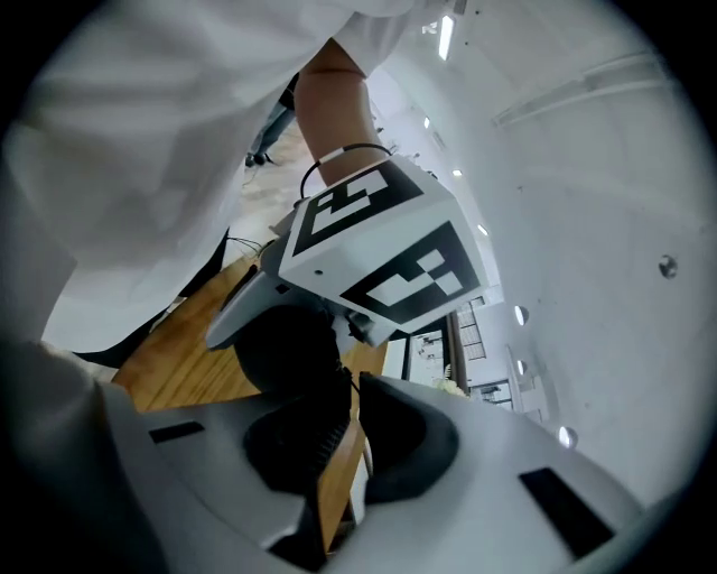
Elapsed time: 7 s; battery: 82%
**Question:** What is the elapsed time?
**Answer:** 7 s

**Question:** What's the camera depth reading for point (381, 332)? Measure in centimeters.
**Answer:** 12 cm

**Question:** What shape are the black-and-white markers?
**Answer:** Square

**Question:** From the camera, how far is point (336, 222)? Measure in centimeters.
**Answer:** 8 cm

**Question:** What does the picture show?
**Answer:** It shows a fisheye view past gripper jaws of a white, marker-covered device by a person's arm, above a wooden surface in a bright room.

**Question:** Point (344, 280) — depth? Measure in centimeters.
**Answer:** 8 cm

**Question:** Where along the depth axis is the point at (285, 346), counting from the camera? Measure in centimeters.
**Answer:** 12 cm

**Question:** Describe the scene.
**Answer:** A fisheye view shows a grey and black gripper in the foreground, with a white box-like part carrying black-and-white square markers beyond it. A bare forearm and loose white fabric are above, and a wooden surface lies below. The room has pale surfaces and several bright lights on the right.

